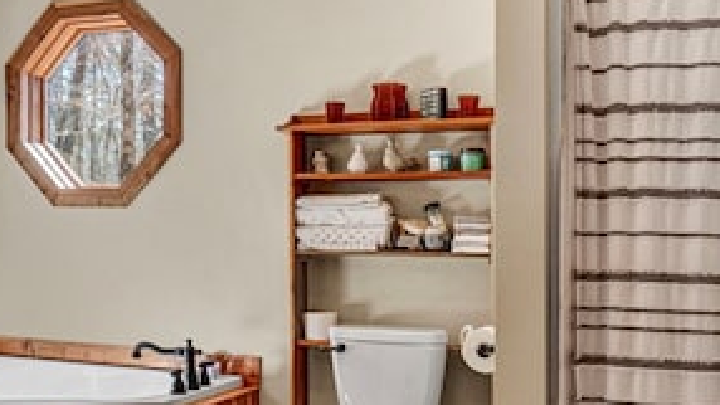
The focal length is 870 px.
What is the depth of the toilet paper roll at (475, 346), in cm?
314.6
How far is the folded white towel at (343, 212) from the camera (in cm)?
334.8
